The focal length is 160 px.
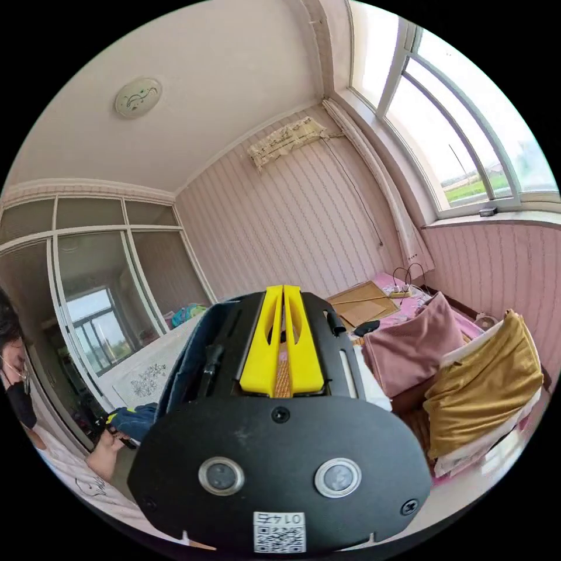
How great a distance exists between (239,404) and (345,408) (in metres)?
0.04

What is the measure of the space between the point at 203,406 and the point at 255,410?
0.02 m

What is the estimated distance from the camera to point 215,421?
4.1 cm

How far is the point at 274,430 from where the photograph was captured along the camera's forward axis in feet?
0.13

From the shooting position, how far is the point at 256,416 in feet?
0.14

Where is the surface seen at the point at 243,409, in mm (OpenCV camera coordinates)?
(-12, 42, 45)

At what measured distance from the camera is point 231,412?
4.4 centimetres

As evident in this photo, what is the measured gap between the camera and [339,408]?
44mm

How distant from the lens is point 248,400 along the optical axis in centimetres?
4.8

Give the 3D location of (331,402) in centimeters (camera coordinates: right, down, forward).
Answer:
(1.8, 4.0, 4.6)

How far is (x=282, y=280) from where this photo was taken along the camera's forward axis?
7.262ft

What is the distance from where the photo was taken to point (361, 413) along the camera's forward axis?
1.64 inches

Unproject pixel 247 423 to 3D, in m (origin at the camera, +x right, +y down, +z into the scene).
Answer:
(-0.010, 0.044, 0.041)

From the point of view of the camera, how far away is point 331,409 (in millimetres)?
44
